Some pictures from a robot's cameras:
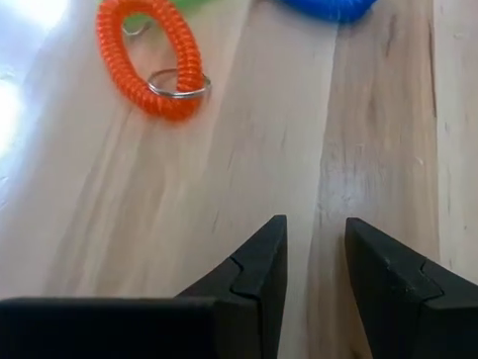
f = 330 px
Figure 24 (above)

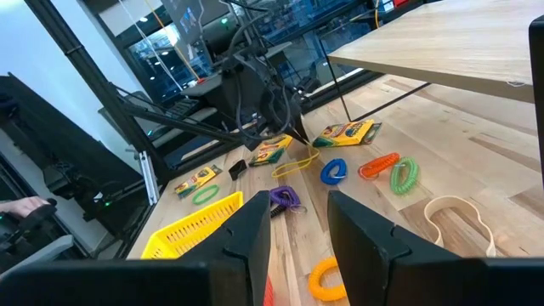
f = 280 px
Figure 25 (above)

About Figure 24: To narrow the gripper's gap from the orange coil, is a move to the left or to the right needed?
Left
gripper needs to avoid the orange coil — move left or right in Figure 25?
Left
